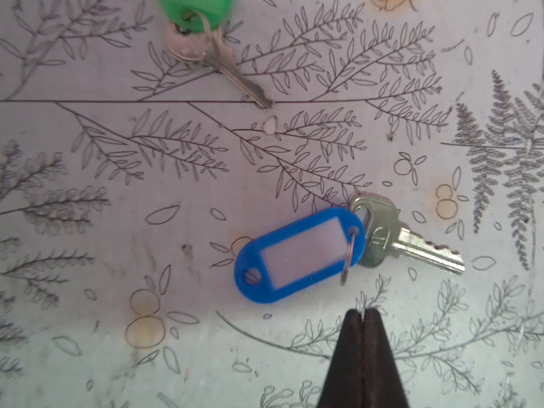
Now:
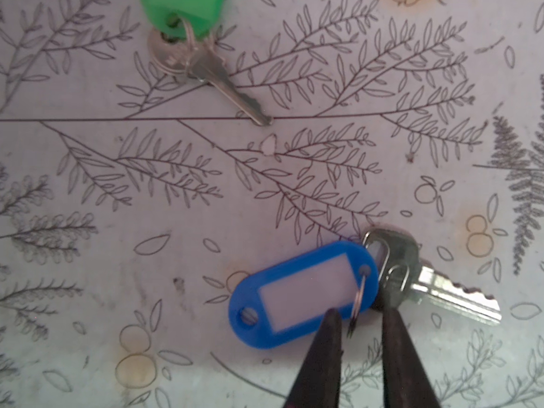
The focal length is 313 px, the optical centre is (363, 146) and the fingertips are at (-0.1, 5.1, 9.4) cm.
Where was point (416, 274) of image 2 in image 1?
[396, 234]
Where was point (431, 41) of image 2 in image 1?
[407, 41]
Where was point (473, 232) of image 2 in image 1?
[441, 199]
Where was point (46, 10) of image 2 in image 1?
[64, 1]
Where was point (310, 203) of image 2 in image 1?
[306, 176]
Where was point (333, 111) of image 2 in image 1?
[325, 97]
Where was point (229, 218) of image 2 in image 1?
[234, 189]
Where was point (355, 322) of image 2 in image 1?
[347, 274]
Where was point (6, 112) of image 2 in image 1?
[21, 93]
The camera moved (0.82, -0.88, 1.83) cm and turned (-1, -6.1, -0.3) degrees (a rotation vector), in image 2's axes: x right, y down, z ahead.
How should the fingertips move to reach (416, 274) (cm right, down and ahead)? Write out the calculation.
Match in image 1: (396, 234)
Lens distortion: small
Corrected for the turn = (396, 234) rotated by (1, 6.1, 0.3) degrees = (430, 230)
Shift in y = 230 - 274 = -44 px
Pixels from centre = 230 - 146 = 84 px
Depth = (focal length * move down - pixels from centre * move ahead) / shift = (313 * (-0.88) - 84 * 1.83) / (-44) = (-275.44 - 153.72) / (-44) = -429.16 / (-44) = 9.8 cm
Right of the camera ≈ 1.7 cm
Down from the camera ≈ 3.7 cm
From the fingertips = (right, down, depth) - fingertips = (1.7, 3.7, 9.8) - (-0.1, 5.1, 9.4) = (1.8, -1.4, 0.4) cm
Between the fingers? maybe
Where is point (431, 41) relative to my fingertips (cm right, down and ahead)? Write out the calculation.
Match in image 1: (407, 41)
Lens distortion: small
Corrected for the turn = (407, 41) rotated by (1, 6.1, 0.3) degrees = (443, 33)
Shift in x = 443 - 431 = 12 px
Pixels from centre = 443 - 363 = 80 px
Depth = (focal length * move right - pixels from centre * move ahead) / shift = (313 * 0.82 - 80 * 1.83) / 12 = (256.66 - 146.4) / 12 = 110.26 / 12 = 9.2 cm
Right of the camera ≈ 2.0 cm
Down from the camera ≈ -2.9 cm
From the fingertips = (right, down, depth) - fingertips = (2.0, -2.9, 9.2) - (-0.1, 5.1, 9.4) = (2.1, -8.0, -0.2) cm
Between the fingers? no
